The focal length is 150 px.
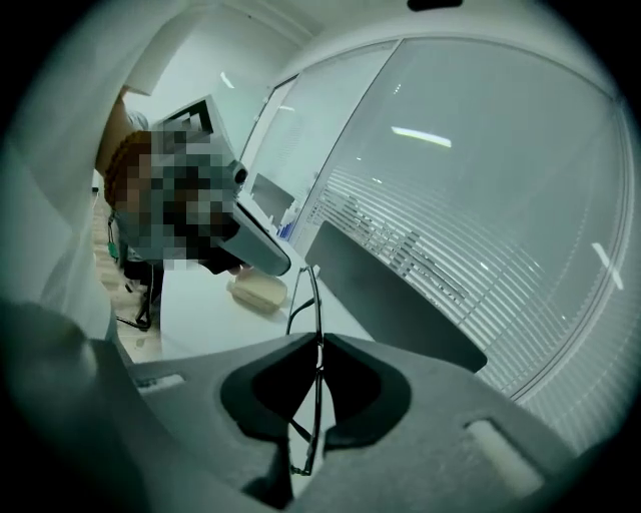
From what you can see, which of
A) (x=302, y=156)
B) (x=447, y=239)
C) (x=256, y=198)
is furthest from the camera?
(x=256, y=198)

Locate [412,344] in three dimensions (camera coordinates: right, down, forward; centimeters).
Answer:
(29.3, 28.3, 40.5)

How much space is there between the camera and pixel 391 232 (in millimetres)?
525

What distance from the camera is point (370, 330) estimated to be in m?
0.512

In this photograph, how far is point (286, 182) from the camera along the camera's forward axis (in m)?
0.961

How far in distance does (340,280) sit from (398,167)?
0.505 meters

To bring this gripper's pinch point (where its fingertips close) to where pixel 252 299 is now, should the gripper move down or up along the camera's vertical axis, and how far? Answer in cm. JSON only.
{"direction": "down", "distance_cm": 6.6}

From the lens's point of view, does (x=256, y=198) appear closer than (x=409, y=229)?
No

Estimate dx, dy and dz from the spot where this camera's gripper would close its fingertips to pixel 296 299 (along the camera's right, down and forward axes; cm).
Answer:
(-8.1, 10.2, 42.5)

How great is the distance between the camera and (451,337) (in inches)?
12.95

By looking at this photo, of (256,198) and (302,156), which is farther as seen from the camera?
(256,198)

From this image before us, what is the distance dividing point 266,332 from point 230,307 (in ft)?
0.408

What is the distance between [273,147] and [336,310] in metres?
1.409

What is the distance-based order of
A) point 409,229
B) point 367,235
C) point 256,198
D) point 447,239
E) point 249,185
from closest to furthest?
point 447,239 < point 409,229 < point 367,235 < point 256,198 < point 249,185

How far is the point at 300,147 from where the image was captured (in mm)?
891

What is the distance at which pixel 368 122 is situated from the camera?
1.881ft

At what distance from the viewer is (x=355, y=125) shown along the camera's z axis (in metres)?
0.622

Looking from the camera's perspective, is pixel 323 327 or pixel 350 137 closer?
pixel 323 327

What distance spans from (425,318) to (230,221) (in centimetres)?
52.7

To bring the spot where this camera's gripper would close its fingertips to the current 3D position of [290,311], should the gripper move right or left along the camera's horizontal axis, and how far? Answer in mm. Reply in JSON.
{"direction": "left", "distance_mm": 90}

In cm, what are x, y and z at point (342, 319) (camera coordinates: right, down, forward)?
(7.8, 23.6, 54.1)

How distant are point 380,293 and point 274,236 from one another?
0.656 m

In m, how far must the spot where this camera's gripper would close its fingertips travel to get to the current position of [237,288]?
0.344

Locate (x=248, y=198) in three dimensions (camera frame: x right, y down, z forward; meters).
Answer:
(-0.650, -0.516, 1.238)

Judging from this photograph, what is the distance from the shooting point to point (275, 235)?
890 mm

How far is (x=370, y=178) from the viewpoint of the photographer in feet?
1.904

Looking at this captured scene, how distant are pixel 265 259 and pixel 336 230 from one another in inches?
20.66
